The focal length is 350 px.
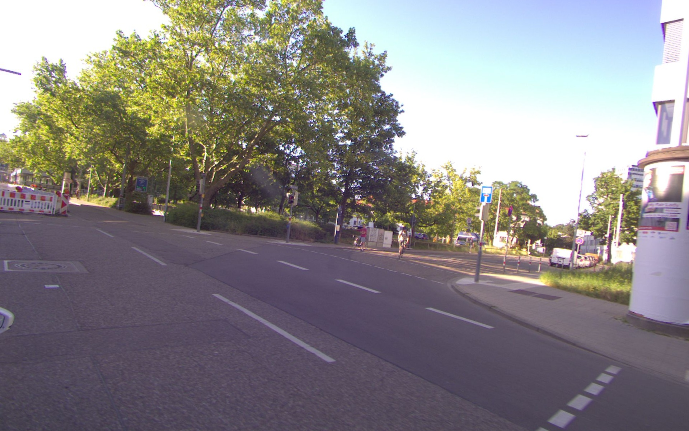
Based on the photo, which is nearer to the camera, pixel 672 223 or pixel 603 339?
pixel 603 339

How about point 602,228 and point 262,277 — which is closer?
point 262,277

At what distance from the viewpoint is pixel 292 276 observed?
939cm

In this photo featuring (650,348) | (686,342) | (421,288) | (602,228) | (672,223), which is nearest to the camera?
(650,348)

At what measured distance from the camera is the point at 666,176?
8.24 meters

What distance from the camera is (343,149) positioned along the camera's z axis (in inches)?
1215

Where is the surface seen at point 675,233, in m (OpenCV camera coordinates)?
(7.45, 0.18, 8.01)

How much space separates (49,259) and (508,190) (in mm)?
80240

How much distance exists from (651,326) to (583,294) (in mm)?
5251

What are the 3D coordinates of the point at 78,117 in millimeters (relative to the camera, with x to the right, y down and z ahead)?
(-26712, -10382, 35406)

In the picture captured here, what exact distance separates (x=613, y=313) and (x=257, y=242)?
655 inches

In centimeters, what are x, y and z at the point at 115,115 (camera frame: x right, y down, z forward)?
(-2037, -931, 3122)

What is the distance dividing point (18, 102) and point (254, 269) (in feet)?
278

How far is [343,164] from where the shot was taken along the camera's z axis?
100 feet

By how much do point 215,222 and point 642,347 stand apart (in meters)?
21.9

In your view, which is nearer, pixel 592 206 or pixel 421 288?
pixel 421 288

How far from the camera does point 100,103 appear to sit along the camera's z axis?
31417mm

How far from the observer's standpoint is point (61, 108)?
35.0 meters

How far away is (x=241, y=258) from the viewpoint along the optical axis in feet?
37.8

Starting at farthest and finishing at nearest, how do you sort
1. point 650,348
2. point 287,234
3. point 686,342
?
point 287,234, point 686,342, point 650,348

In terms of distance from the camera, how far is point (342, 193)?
3333 centimetres

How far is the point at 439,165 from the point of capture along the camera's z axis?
45821mm

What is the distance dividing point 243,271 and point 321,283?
80.7 inches
